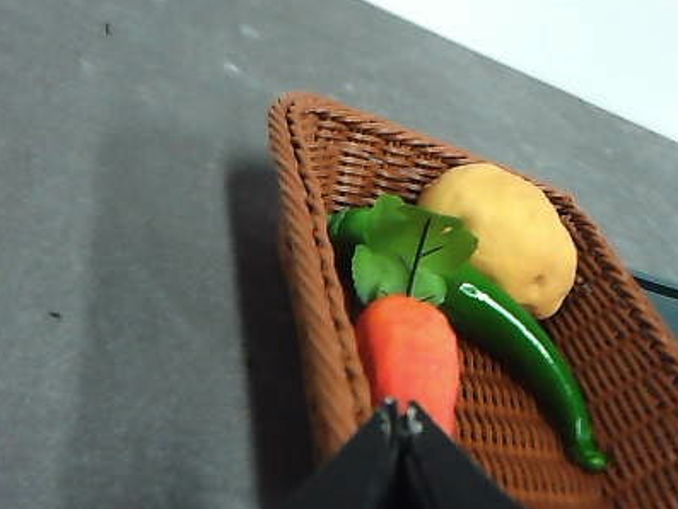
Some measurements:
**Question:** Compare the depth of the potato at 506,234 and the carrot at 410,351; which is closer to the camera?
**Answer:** the carrot

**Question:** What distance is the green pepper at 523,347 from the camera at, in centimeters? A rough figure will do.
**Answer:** roughly 35 centimeters

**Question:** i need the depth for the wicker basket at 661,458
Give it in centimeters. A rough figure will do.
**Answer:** roughly 32 centimeters

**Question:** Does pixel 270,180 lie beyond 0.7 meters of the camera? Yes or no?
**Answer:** no

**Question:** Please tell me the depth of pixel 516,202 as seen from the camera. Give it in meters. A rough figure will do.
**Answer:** roughly 0.37 meters

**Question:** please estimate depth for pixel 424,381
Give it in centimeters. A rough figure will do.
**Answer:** roughly 28 centimeters

